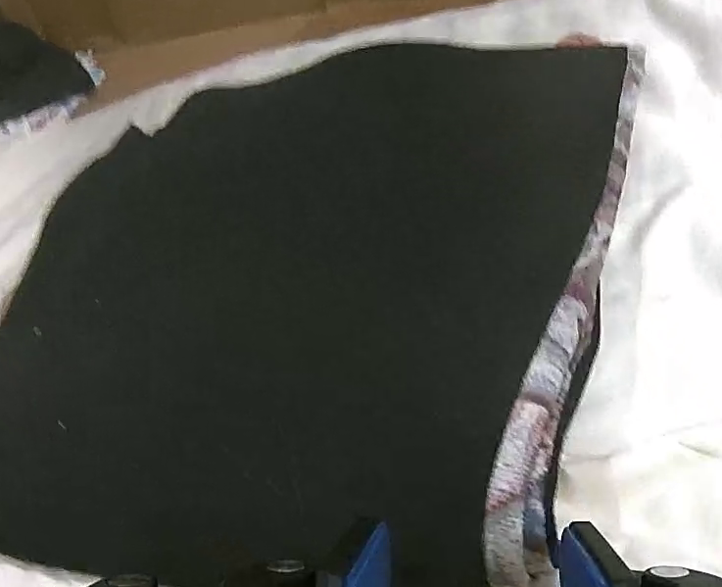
Measured in 3D, the distance from the point at (505, 156) to the point at (320, 483) is 14.6 centimeters.
Depth-wise, of the point at (41, 14) and the point at (34, 526), the nearer is the point at (34, 526).
The depth of the point at (249, 426) is 25.5 centimeters.
From where the picture was taken, the point at (505, 156) is about 28.5 centimeters away.
Relative to the camera, the point at (125, 178) sits at a depth of 40.5 centimeters.
